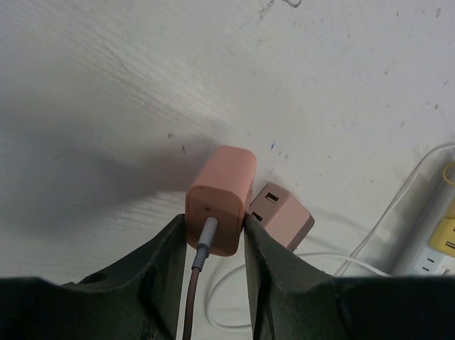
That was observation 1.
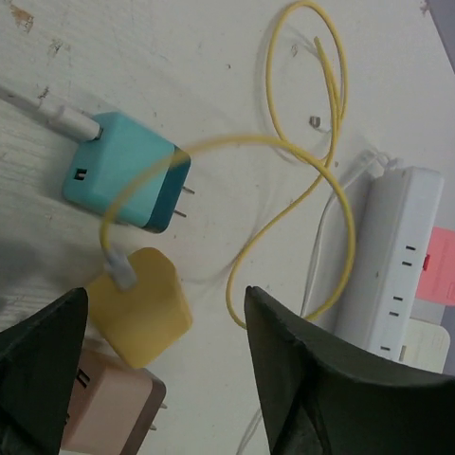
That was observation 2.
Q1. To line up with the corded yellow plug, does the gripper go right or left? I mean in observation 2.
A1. Left

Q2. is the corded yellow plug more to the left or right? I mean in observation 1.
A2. Right

